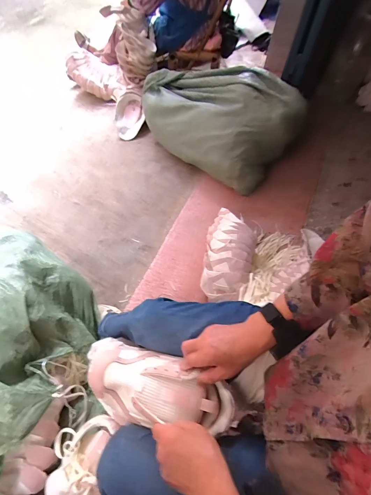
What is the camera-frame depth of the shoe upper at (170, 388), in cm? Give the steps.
Edges: (88, 378), (231, 393)
Real span across the view ≈ 23.5 cm
Span in pixels = √((231 - 88)² + (393 - 378)²) = 144 px
Focal length ≈ 260 px
Distance = focal length × real span / span in pixels = 260 × 23.5 / 144 = 42.4 cm
